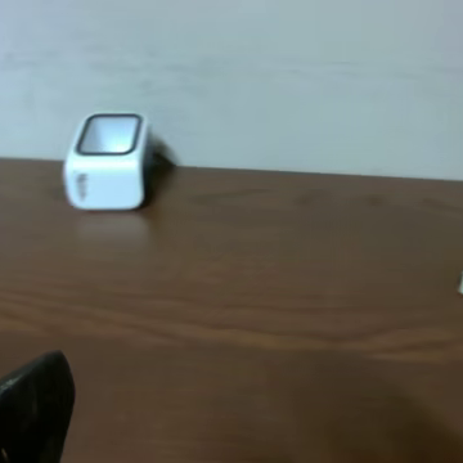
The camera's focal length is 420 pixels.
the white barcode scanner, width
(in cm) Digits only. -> 9.2
